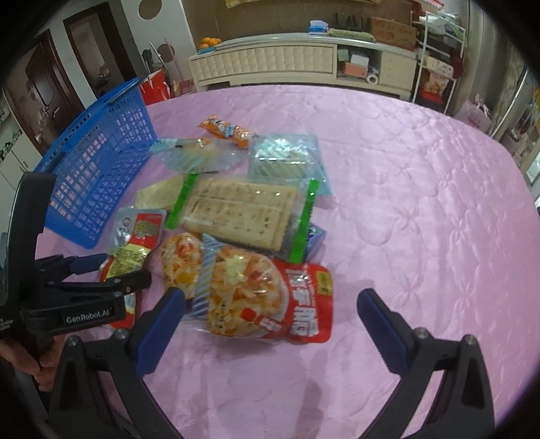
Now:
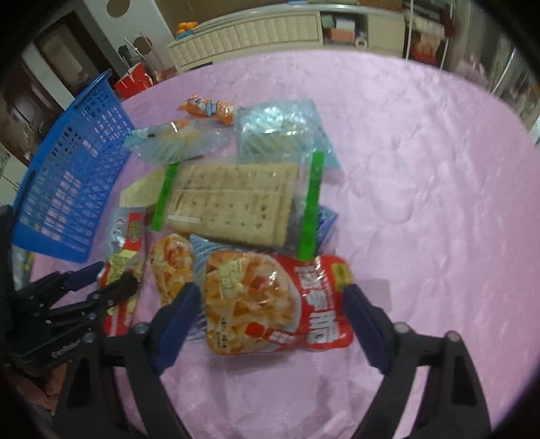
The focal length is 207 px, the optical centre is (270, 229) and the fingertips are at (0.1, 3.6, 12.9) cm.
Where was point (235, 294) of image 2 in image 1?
[236, 282]
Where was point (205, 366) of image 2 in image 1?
[199, 347]
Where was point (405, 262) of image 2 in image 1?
[380, 276]
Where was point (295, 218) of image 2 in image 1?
[290, 230]
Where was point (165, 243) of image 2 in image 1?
[177, 239]
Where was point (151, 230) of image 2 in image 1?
[164, 227]
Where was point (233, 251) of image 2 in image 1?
[238, 249]
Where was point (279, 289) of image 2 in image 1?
[272, 283]
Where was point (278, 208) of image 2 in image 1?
[278, 221]
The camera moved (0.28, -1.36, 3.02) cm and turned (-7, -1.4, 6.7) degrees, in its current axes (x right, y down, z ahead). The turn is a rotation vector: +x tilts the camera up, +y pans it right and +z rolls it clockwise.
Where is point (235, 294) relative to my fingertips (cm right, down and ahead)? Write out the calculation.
Same point in image 1: (236, 282)
Lens distortion: small
Corrected for the turn = (236, 282) rotated by (7, 1.4, -6.7) degrees = (247, 259)
Shift in y = 259 - 294 = -35 px
Pixels from centre = 259 - 229 = 30 px
Depth = (focal length * move down - pixels from centre * move ahead) / shift = (207 * (-1.36) - 30 * 3.02) / (-35) = (-281.52 - 90.6) / (-35) = -372.12 / (-35) = 10.6 cm
Right of the camera ≈ -1.9 cm
Down from the camera ≈ 3.5 cm
From the fingertips = (right, down, depth) - fingertips = (-1.9, 3.5, 10.6) - (0.1, 3.6, 12.9) = (-2.0, -0.1, -2.3) cm
If I closed now, would that point be between the fingertips? maybe
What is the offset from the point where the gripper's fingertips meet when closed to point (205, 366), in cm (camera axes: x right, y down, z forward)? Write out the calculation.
Same point in image 1: (199, 347)
Lens distortion: too large to triangulate
Depth ≈ 12.2 cm
Right of the camera ≈ -4.8 cm
Down from the camera ≈ 10.0 cm
From the fingertips = (right, down, depth) - fingertips = (-4.8, 10.0, 12.2) - (0.1, 3.6, 12.9) = (-4.9, 6.4, -0.7) cm
If I closed now, would that point be between the fingertips? no
